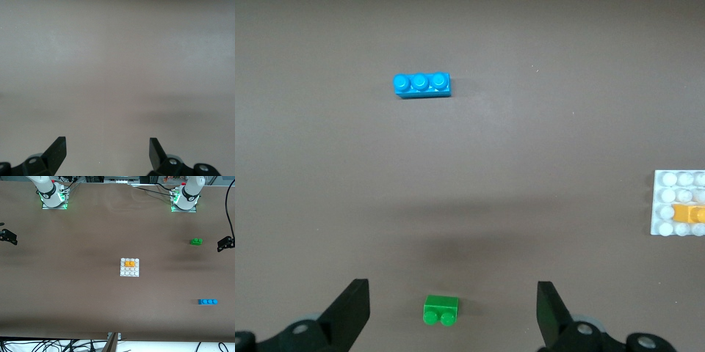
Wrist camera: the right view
Does the green brick near 441,310 stretch wider than 6 inches? Yes or no?
Answer:
No
Need depth of the yellow block near 691,214 from the camera. Round it.
Answer:
Roughly 21 inches
Range to the green brick near 441,310? Round it.
Answer:
Roughly 21 inches
